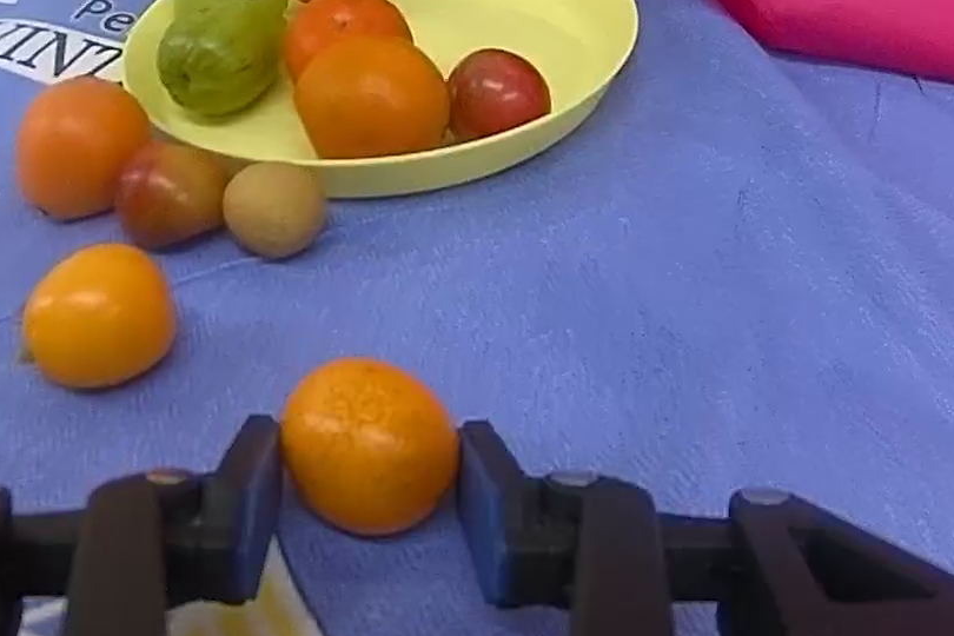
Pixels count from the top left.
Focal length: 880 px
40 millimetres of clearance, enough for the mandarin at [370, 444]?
yep
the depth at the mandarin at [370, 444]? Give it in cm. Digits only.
12.7
